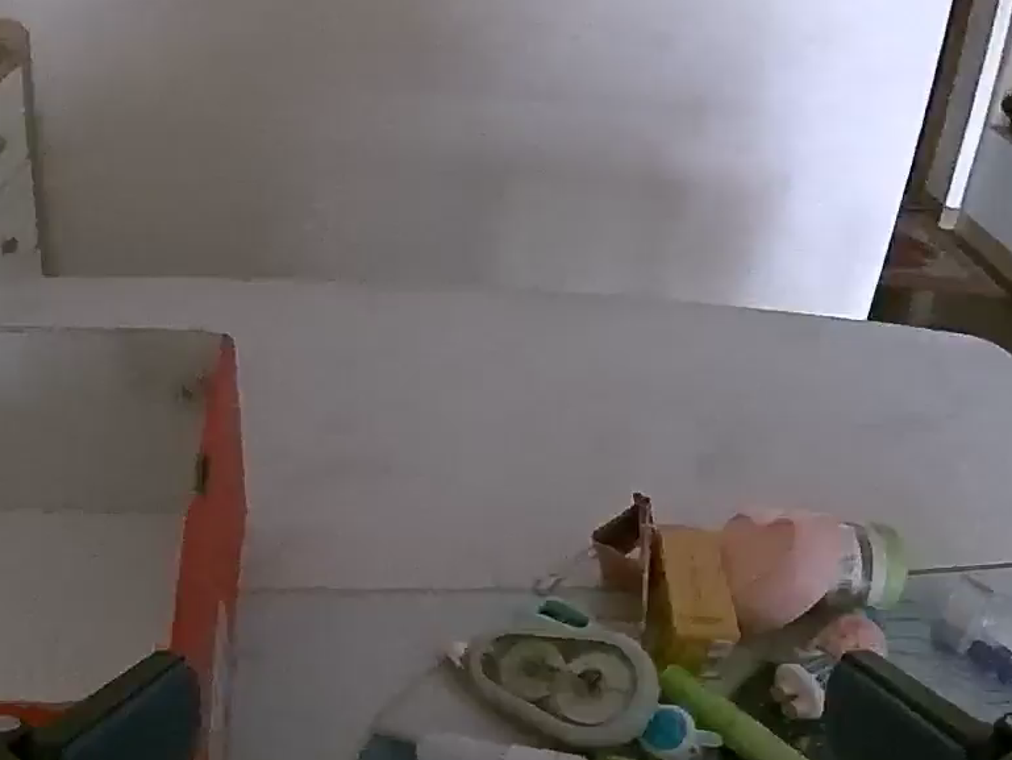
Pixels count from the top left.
**Question:** If you faced the camera, which of your ears, right or left, would be nearer to the pink toy?
**Answer:** Left

**Question:** Which side edge of the image, left or right, would the yellow box at (691, 596) reach first if pushed sideways along the shortest route out?
**Answer:** Right

